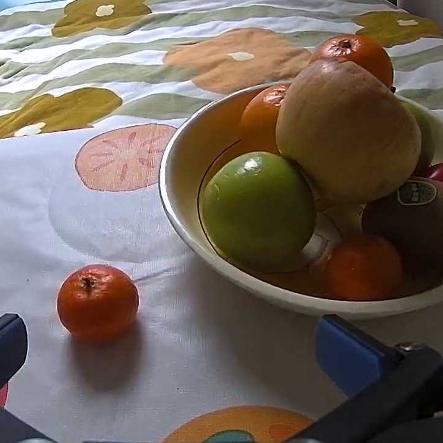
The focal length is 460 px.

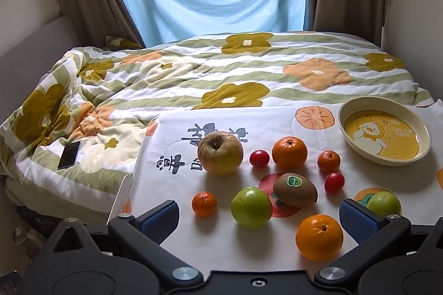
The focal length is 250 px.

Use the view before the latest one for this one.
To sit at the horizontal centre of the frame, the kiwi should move left.
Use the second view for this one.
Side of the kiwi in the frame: right.
